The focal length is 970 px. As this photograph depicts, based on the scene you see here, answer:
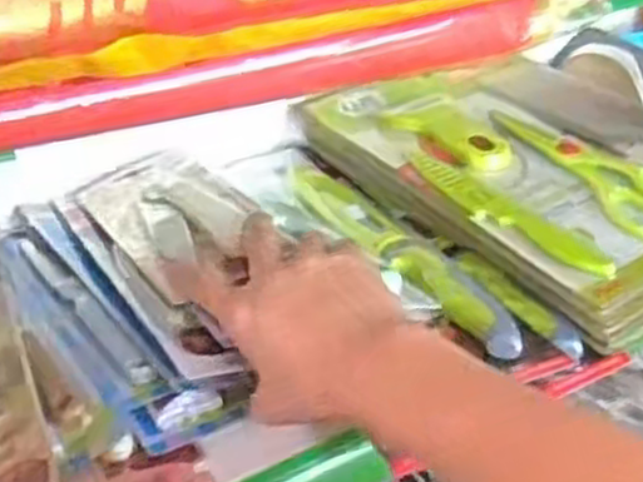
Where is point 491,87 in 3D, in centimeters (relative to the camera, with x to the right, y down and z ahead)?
(13.6, -12.4, 76.1)

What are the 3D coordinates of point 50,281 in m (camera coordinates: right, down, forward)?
(-0.162, 0.023, 0.624)

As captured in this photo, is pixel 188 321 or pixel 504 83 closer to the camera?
pixel 188 321

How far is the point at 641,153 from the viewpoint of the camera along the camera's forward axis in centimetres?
66.4

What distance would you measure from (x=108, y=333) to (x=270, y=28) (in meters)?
0.307

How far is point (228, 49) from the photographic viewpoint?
0.979 feet

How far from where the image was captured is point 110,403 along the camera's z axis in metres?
0.523

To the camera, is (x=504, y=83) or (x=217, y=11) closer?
(x=217, y=11)

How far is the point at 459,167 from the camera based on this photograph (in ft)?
2.207

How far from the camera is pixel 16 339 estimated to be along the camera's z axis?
56.0 centimetres

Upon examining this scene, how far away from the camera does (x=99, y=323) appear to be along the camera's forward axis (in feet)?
1.888

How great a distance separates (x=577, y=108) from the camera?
0.723 metres

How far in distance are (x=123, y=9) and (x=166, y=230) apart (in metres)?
0.344

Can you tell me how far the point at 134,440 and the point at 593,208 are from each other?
316 millimetres

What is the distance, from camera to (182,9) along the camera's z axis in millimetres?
280

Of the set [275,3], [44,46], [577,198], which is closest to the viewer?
[44,46]

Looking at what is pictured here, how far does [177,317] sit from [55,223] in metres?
0.168

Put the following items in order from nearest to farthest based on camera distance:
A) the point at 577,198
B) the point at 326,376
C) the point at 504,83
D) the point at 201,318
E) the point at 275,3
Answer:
1. the point at 275,3
2. the point at 326,376
3. the point at 201,318
4. the point at 577,198
5. the point at 504,83

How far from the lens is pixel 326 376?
45.8cm

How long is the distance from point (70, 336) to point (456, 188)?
0.256 metres

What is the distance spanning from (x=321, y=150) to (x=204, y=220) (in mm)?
175

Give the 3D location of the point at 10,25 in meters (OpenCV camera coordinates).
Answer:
(-0.078, -0.055, 0.259)

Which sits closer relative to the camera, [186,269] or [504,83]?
[186,269]
